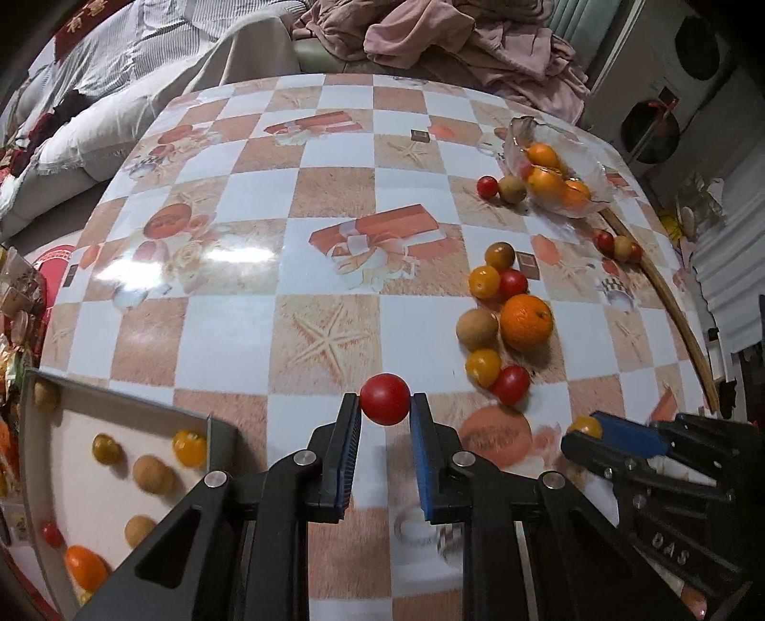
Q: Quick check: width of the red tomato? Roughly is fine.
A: approximately 2 centimeters
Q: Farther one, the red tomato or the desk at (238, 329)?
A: the desk
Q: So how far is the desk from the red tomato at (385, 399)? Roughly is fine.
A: approximately 11 centimeters
